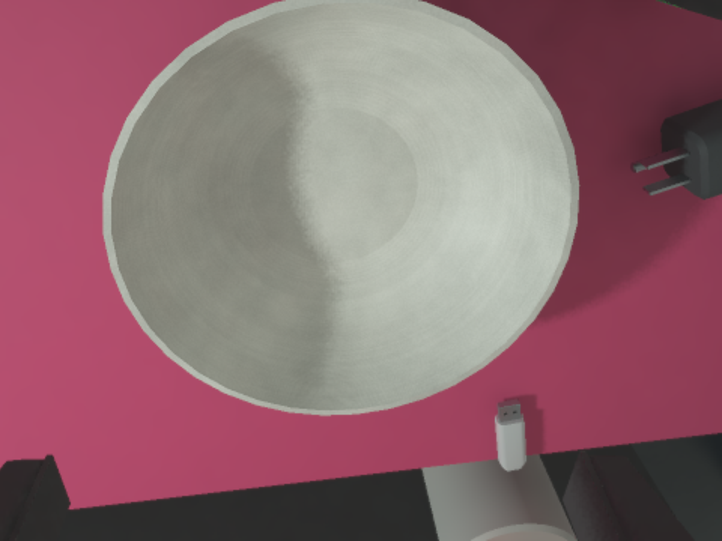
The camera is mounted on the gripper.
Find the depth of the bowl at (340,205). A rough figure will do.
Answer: 277 millimetres
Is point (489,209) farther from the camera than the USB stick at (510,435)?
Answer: no
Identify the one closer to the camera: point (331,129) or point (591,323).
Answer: point (331,129)
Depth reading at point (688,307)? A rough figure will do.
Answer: 336 millimetres
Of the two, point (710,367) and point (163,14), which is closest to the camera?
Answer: point (163,14)
